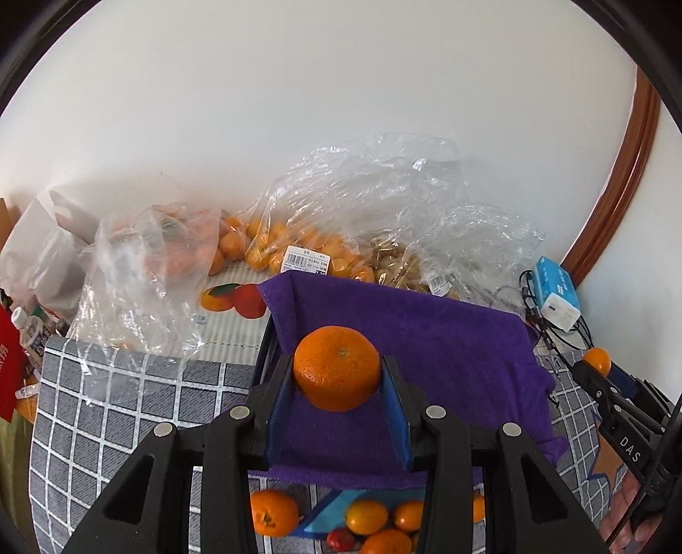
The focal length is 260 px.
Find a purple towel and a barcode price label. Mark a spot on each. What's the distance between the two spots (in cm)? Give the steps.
Purple towel: at (469, 356), depth ~ 29.0 cm
Barcode price label: at (306, 260), depth ~ 31.6 cm
Offset in the image plane ~ 23.4 cm
Depth offset = 31.6 - 29.0 = 2.6 cm
Distance = sqrt(offset in the image plane**2 + depth offset**2) = sqrt(23.4**2 + 2.6**2) = 23.5 cm
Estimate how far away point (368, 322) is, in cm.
30.0
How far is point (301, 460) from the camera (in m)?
0.188
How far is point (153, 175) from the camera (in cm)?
30.3
